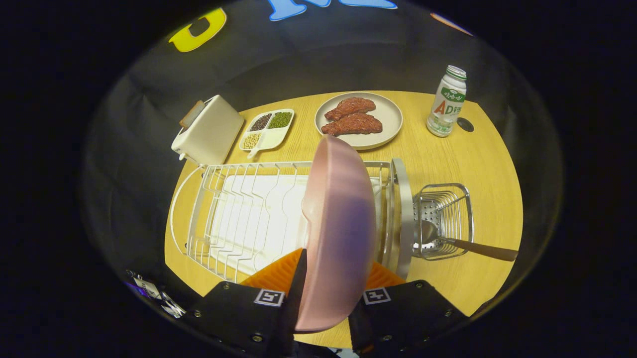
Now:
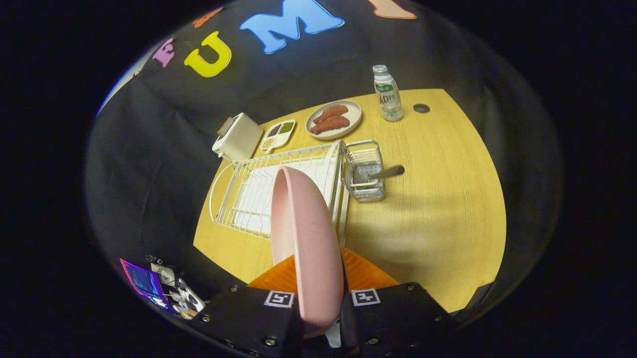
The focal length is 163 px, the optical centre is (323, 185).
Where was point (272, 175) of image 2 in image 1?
[260, 195]
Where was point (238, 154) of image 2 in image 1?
[206, 155]
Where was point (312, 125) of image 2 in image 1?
[324, 122]
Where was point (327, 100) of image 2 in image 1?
[343, 88]
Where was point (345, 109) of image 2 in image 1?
[372, 106]
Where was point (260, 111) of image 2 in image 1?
[242, 93]
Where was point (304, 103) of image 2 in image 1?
[308, 87]
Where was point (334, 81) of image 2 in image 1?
[357, 65]
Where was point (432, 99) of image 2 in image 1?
[473, 115]
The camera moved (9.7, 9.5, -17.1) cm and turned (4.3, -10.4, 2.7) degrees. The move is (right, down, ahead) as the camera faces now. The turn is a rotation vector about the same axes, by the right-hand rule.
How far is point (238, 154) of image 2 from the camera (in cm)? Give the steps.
Same point in image 1: (206, 155)
Lens distortion: too large to triangulate
Depth ≈ 59.0 cm
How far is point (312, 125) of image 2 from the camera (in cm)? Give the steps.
Same point in image 1: (324, 122)
Lens distortion: too large to triangulate
Depth ≈ 54.5 cm
